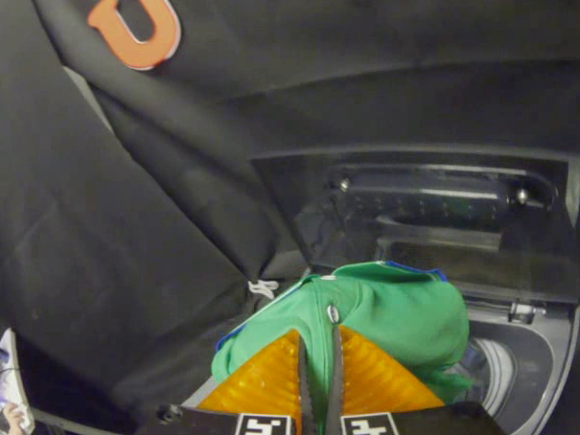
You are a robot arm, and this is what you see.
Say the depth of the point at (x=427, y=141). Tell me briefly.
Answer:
Somewhere near 0.505 metres.
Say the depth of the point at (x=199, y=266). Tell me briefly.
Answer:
Somewhere near 1.077 metres.
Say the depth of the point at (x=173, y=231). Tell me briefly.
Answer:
Somewhere near 0.957 metres.
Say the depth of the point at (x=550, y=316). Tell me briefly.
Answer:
Somewhere near 0.222 metres.
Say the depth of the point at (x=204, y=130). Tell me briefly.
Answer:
Somewhere near 0.737 metres.
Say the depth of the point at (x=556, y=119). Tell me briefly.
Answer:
Somewhere near 0.337 metres.
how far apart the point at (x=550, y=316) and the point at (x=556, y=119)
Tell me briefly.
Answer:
Estimated: 0.369 metres.
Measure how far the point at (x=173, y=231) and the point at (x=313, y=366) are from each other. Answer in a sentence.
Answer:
I get 0.937 metres.
